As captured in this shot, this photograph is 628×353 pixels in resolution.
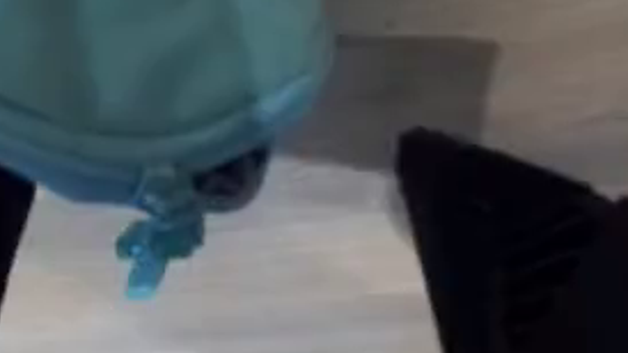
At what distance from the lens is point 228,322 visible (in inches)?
11.61

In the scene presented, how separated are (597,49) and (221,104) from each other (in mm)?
109

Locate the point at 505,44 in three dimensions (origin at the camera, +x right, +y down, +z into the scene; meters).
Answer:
(0.048, -0.034, 0.220)

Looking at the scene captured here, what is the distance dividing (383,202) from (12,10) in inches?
5.43

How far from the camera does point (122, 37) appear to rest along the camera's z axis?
15.2cm

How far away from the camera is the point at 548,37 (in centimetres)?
21.7

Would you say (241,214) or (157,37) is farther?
(241,214)

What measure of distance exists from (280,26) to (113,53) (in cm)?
3.4

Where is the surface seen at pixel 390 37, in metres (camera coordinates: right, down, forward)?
(0.020, -0.037, 0.222)

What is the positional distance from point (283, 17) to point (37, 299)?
0.598 ft

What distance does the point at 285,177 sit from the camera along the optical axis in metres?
0.254

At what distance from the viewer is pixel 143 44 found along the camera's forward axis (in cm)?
15.3

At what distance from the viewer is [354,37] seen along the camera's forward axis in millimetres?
223

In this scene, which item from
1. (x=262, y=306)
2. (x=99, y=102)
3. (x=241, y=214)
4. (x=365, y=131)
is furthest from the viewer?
(x=262, y=306)

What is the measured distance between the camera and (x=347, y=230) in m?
0.263

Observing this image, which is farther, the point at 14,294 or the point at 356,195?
the point at 14,294

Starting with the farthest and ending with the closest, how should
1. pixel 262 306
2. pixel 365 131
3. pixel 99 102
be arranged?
pixel 262 306 → pixel 365 131 → pixel 99 102

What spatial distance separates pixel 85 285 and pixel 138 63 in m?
0.161

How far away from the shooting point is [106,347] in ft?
1.023

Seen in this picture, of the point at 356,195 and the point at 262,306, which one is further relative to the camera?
the point at 262,306

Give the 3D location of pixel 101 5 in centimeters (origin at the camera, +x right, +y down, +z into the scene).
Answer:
(-4.0, -3.2, 15.3)

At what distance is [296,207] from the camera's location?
260mm
